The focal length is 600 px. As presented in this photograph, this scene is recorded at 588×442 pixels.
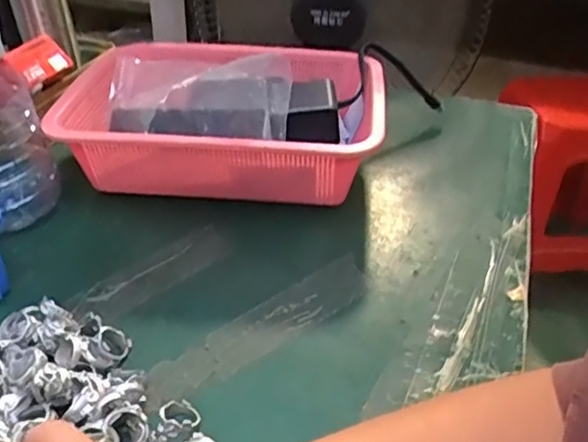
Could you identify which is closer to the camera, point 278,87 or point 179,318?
point 179,318

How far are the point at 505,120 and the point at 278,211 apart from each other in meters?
0.294

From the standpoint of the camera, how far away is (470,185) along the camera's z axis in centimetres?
58.0

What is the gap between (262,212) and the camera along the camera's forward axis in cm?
54.6

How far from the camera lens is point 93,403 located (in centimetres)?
35.7

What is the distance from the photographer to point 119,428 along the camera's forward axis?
36.8 cm

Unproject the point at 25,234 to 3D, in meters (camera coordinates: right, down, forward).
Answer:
(-0.234, 0.012, 0.526)

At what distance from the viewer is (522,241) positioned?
525mm

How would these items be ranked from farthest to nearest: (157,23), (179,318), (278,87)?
(157,23) → (278,87) → (179,318)

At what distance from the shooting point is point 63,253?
506 millimetres

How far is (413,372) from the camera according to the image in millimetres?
408

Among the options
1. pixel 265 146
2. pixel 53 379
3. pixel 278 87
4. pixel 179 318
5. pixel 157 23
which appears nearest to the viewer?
pixel 53 379

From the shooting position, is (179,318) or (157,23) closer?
(179,318)

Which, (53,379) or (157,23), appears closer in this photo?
(53,379)

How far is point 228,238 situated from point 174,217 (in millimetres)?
58

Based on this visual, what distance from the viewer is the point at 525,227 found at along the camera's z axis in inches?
21.04

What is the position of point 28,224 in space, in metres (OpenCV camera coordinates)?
(-0.234, 0.003, 0.533)

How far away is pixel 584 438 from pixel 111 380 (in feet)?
0.880

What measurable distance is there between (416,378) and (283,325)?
0.102 meters

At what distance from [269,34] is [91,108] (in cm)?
27.9

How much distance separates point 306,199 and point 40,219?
23.7cm

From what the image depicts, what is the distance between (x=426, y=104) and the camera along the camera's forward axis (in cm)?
67.8

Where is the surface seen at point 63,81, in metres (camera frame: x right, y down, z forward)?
(-0.239, -0.144, 0.624)
